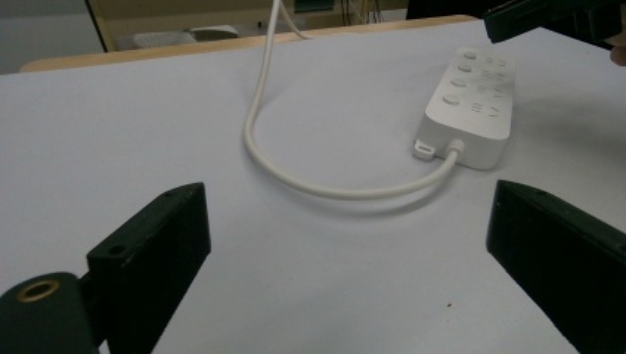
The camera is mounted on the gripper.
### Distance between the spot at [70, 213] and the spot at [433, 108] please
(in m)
0.275 m.

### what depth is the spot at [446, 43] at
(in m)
0.484 m.

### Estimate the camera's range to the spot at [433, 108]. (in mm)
267 mm.

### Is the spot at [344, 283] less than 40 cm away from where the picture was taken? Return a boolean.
True

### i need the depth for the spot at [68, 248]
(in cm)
18.3 cm.

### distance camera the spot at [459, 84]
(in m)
0.304 m.

